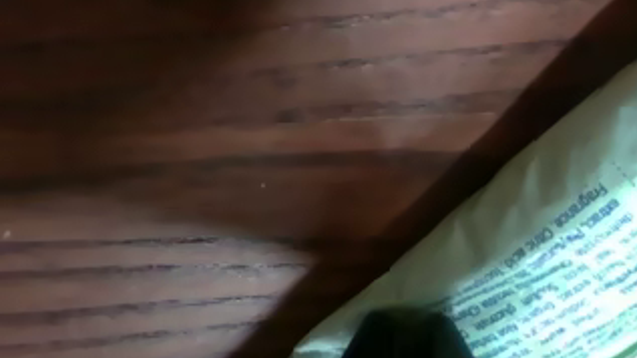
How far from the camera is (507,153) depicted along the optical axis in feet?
0.313

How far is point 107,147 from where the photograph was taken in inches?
3.43

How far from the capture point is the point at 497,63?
0.087 metres

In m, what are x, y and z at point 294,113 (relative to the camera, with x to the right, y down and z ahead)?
(-0.003, -0.009, 0.087)

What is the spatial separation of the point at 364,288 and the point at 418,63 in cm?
3.9

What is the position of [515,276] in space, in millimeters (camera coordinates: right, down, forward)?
(26, 13, 84)

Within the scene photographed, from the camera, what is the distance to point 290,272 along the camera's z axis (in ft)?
0.335

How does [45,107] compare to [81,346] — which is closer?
[45,107]

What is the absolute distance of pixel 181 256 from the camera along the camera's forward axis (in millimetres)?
98

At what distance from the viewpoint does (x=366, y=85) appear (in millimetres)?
86

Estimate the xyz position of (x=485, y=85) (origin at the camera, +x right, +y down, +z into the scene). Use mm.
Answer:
(23, -13, 89)

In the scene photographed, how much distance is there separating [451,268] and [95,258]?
49 millimetres

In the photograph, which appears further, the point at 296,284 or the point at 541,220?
the point at 296,284

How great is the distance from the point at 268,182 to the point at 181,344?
32 millimetres

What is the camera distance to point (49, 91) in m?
0.082

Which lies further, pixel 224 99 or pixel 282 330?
pixel 282 330

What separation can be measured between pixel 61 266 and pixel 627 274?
7.6cm

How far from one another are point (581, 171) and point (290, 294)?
49 millimetres

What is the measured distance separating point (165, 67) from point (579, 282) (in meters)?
0.059

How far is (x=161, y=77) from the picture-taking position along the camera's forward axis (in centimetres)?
8.3

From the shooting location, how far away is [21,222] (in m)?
0.091
